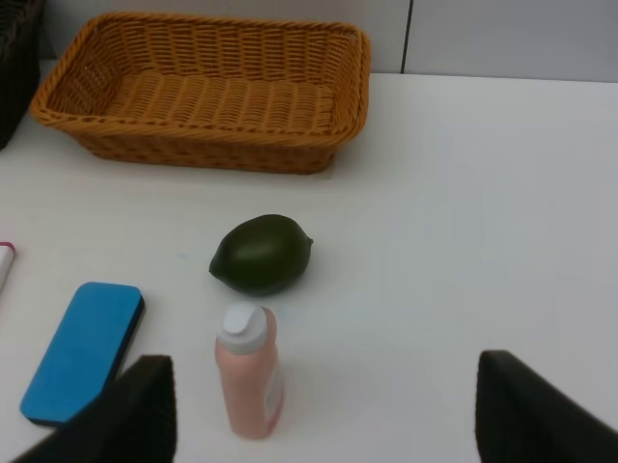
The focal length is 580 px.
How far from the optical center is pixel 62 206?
509 millimetres

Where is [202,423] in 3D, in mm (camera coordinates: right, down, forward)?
(-69, 124, 385)

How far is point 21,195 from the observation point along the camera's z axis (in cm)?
51.8

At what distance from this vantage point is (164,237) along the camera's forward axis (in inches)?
19.14

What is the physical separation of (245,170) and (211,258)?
102 mm

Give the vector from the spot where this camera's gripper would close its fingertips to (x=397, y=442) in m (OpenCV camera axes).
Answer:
(0.053, 0.103, 0.257)

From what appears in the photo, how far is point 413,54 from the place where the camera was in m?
0.614

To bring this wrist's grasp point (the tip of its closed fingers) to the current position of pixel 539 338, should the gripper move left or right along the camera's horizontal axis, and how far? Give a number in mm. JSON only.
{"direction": "right", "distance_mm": 164}

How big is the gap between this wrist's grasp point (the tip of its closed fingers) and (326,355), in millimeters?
302

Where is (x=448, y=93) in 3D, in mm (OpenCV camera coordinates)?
(148, -149, 612)

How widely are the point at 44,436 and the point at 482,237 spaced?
1.429ft

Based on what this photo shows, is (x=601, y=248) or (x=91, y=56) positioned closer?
(x=601, y=248)

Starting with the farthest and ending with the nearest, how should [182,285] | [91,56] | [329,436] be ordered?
[91,56] > [182,285] > [329,436]

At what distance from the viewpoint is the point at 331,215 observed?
50.3 cm

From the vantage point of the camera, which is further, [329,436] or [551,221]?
[551,221]

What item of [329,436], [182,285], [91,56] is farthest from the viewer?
[91,56]

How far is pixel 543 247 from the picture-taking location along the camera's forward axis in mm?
480

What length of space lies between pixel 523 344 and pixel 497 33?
1.075ft

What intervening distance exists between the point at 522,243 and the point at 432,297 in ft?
0.319

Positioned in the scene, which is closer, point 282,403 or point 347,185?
point 282,403

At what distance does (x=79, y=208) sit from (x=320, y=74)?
0.271 meters

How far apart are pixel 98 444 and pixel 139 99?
55.7 cm

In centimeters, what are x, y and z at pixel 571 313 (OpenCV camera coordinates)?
(19.7, 5.8, 43.9)

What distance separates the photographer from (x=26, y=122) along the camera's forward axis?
0.581 m

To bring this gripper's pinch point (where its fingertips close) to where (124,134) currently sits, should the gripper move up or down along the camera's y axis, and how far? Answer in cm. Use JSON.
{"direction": "up", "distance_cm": 11.4}

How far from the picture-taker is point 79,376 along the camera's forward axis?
105 millimetres

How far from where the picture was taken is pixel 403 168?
0.540 meters
